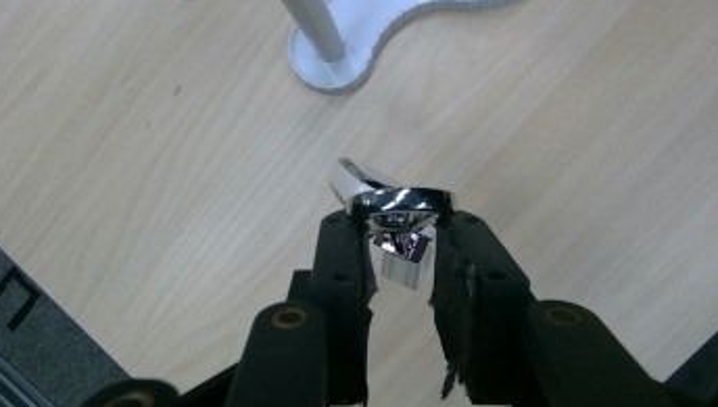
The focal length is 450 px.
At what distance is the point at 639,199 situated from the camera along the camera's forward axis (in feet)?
0.99

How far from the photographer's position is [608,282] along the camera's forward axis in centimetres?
30.3

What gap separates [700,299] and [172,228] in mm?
372

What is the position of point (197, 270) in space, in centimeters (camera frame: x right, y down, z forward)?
(-12.0, 4.9, 33.4)

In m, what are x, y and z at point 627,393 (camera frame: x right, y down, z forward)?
(0.033, 0.023, 0.055)

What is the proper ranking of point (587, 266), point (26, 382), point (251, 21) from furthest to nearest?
point (26, 382) > point (251, 21) > point (587, 266)

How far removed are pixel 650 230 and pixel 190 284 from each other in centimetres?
32.5

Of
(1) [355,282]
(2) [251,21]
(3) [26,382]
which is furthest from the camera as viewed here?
(3) [26,382]

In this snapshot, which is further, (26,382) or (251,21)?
(26,382)

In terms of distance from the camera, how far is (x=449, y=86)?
314mm

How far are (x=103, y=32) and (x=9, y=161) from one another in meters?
0.12

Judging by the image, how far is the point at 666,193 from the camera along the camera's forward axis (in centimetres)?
29.9

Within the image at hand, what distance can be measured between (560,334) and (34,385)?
1277 mm

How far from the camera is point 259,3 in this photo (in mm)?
329

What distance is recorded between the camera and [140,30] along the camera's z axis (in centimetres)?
33.9

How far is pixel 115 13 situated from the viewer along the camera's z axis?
341 millimetres

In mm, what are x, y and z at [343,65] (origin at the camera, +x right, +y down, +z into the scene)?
(-11, -93, 309)

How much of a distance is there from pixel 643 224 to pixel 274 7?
0.975 ft

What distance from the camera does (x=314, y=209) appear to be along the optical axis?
0.33m

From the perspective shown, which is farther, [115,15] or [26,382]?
[26,382]

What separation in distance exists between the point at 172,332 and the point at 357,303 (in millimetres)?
305

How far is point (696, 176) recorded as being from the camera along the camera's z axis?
0.974ft

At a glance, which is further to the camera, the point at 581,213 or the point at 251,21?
the point at 251,21
